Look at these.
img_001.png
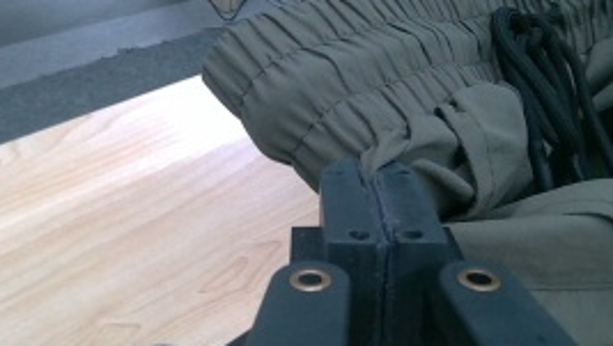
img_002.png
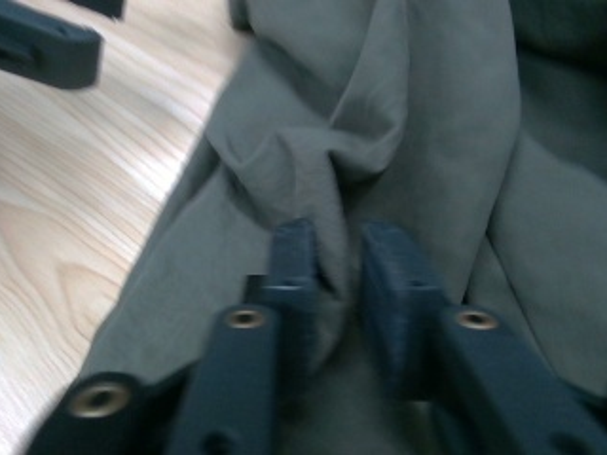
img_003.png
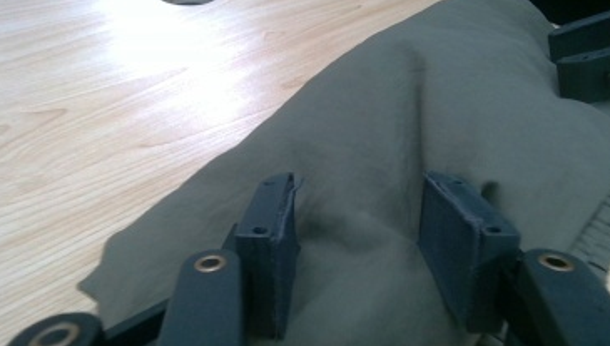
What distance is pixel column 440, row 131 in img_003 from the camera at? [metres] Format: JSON {"estimate_m": 0.140}
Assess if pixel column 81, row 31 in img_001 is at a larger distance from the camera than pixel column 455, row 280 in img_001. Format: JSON {"estimate": true}
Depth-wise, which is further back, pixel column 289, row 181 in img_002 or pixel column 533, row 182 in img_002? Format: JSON {"estimate": "pixel column 533, row 182 in img_002"}
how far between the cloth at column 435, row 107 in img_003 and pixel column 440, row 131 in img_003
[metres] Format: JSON {"estimate_m": 0.017}
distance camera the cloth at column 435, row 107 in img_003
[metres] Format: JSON {"estimate_m": 0.152}
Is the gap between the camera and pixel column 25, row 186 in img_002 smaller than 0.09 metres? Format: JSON {"estimate": false}
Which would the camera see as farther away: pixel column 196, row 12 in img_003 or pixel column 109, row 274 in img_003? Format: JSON {"estimate": "pixel column 196, row 12 in img_003"}
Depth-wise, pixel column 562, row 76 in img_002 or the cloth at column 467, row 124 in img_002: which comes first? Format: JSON {"estimate": "cloth at column 467, row 124 in img_002"}
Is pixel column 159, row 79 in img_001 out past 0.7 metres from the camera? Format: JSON {"estimate": true}
